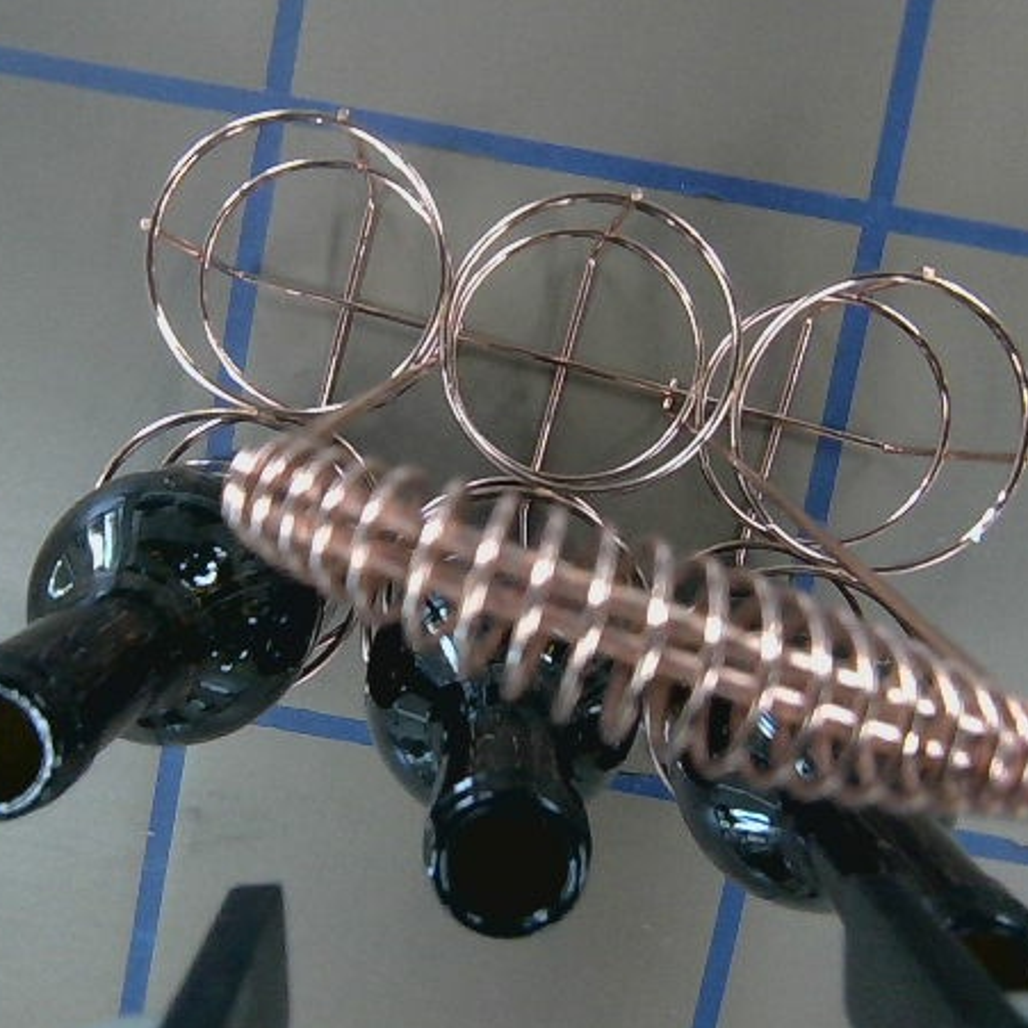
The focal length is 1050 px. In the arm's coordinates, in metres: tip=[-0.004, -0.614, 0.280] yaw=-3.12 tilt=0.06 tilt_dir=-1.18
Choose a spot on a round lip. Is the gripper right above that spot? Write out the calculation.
Round lip: pixel (504, 855)
Spot straight below the gripper: (557, 887)
Offset right in the image ≈ -0.009 m
Offset up in the image ≈ 0.005 m
Image right, in the arm's axes = (cos(yaw), sin(yaw)) = (cos(-3.12), sin(-3.12)) = (-1.000, -0.022)
Image up, in the arm's axes = (-sin(yaw), cos(yaw)) = (0.022, -1.000)
Move = offset right × image right + offset up × image up = -0.009 × (-1.000, -0.022) + 0.005 × (0.022, -1.000) = (0.009, -0.005) m
Goal = tip + move = (-0.004, -0.614) + (0.009, -0.005) = (0.005, -0.619) m
Distance to move = √(0.009² + (-0.005)²) = 0.010 m
Lined up (within 0.02 m)? 0.010 < 0.02, so yes
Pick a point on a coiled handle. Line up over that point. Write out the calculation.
Coiled handle: pixel (659, 630)
Spot straight below the gripper: (557, 887)
Offset right in the image ≈ 0.007 m
Offset up in the image ≈ 0.052 m
Image right, in the arm's axes = (cos(yaw), sin(yaw)) = (cos(-3.12), sin(-3.12)) = (-1.000, -0.022)
Image up, in the arm's axes = (-sin(yaw), cos(yaw)) = (0.022, -1.000)
Move = offset right × image right + offset up × image up = 0.007 × (-1.000, -0.022) + 0.052 × (0.022, -1.000) = (-0.006, -0.052) m
Goal = tip + move = (-0.004, -0.614) + (-0.006, -0.052) = (-0.010, -0.666) m
Distance to move = √((-0.006)² + (-0.052)²) = 0.052 m
Lined up before the move (within 0.02 m)? 0.052 ≥ 0.02, so no
